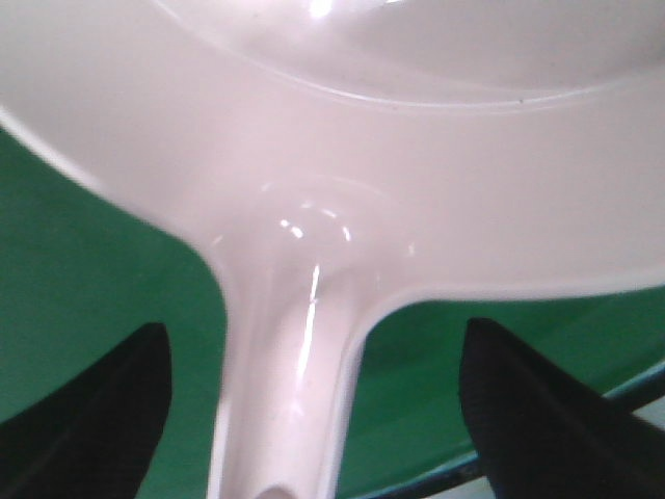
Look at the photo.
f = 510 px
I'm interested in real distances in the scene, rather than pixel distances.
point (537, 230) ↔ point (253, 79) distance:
8 centimeters
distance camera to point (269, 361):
11 centimeters
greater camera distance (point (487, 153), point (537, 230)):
point (487, 153)
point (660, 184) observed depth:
11 centimeters
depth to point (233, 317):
12 centimeters
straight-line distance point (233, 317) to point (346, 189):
4 centimeters
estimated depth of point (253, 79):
13 centimeters
